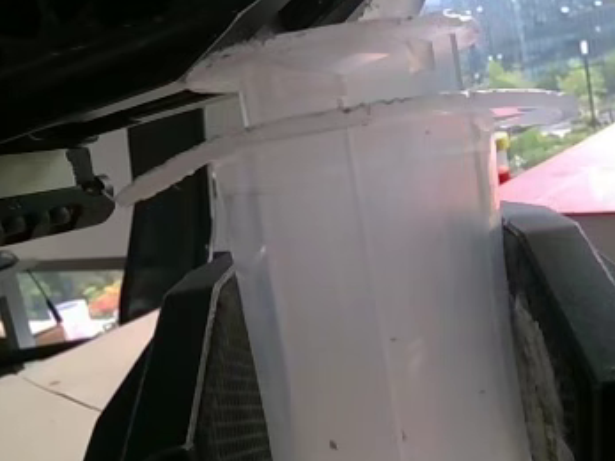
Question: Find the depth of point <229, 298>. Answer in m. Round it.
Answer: Roughly 0.09 m.

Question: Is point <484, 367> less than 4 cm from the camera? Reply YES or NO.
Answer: NO.

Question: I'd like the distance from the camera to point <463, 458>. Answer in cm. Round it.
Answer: Roughly 8 cm.

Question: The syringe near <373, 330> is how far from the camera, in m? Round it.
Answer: Roughly 0.08 m.

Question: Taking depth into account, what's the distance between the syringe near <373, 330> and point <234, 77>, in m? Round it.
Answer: Roughly 0.03 m.

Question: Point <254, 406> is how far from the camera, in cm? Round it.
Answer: Roughly 9 cm.

